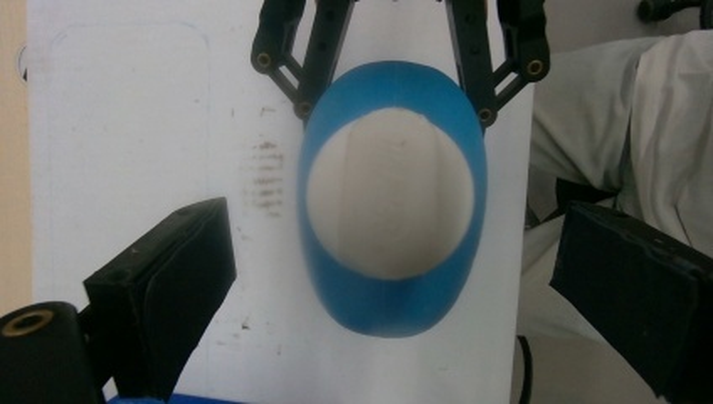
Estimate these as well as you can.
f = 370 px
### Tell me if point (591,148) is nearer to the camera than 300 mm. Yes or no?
no

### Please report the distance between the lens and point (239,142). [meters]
about 0.352 m

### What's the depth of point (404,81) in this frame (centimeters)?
about 9.1 cm

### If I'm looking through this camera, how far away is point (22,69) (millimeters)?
about 399 mm

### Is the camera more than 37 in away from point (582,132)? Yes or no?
no

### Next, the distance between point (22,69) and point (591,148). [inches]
about 25.8 in

